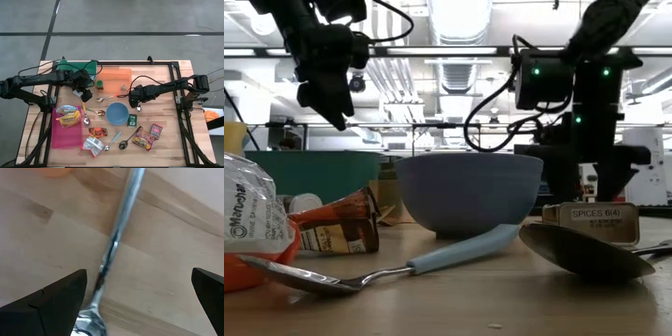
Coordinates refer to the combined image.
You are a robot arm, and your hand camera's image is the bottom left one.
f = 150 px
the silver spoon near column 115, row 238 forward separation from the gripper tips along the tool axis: 0.8 in.
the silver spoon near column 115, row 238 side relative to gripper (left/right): Left.
